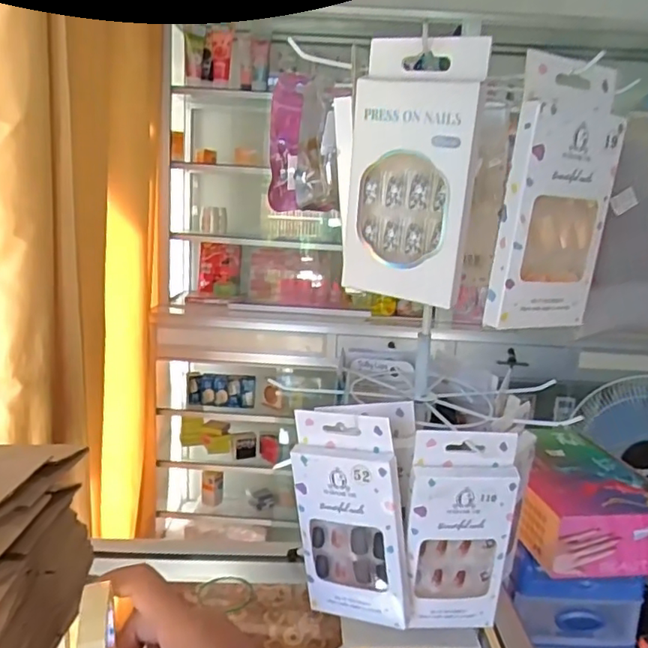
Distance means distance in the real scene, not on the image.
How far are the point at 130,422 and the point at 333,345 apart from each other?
62.4cm

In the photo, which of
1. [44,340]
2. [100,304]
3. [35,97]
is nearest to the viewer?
[35,97]

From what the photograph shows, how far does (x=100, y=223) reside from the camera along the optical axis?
137.3 cm

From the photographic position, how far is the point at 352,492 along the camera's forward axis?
0.37 meters

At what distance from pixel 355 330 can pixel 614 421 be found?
0.77 meters

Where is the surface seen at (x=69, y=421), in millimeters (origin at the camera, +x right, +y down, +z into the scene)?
(-542, 208, 1246)

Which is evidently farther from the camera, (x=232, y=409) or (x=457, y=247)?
(x=232, y=409)

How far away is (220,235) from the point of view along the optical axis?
201.8cm

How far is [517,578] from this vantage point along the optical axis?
602 mm

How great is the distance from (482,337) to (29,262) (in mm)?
1265

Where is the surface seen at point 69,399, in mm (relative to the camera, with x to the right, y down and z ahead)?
(-540, 160, 1241)

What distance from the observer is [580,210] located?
0.33m

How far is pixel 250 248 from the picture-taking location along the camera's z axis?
2120mm

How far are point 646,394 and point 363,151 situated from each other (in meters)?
1.33

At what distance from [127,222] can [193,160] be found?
660 mm

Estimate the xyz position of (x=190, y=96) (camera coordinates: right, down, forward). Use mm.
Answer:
(-449, -768, 1973)

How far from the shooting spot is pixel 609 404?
1.48m

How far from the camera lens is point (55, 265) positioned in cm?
114.3

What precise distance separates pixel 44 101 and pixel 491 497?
41.13 inches

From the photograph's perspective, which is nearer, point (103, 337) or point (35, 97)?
point (35, 97)

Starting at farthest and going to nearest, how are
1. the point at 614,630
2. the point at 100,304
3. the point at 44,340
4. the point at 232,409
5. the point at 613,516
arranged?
the point at 232,409 → the point at 100,304 → the point at 44,340 → the point at 614,630 → the point at 613,516

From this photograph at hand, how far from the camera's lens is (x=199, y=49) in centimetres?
181.3

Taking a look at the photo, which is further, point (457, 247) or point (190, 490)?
point (190, 490)
